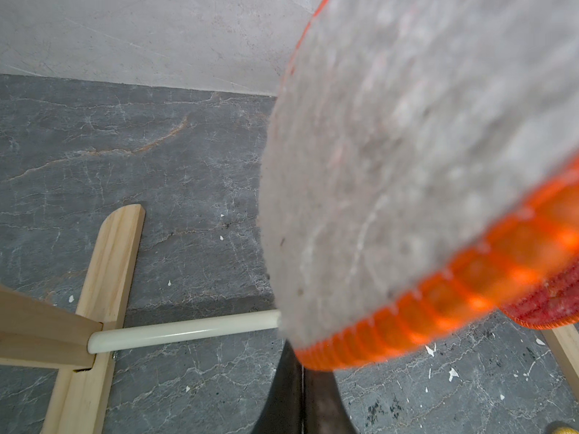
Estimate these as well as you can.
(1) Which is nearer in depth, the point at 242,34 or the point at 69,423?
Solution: the point at 69,423
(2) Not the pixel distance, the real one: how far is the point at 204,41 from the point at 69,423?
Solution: 37.7 cm
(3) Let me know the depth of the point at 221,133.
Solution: 32.2 cm
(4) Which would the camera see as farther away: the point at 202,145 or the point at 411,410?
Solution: the point at 202,145
